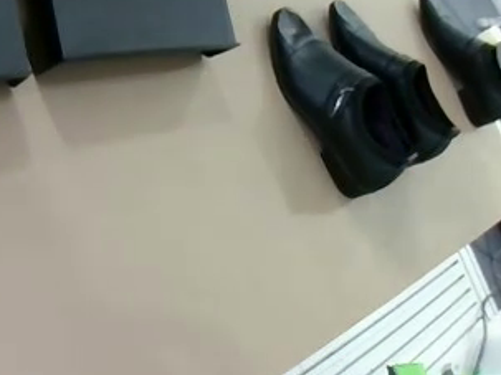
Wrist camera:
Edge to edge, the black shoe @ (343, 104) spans 10.5 centimeters.
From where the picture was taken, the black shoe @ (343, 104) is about 69.7 centimeters away.
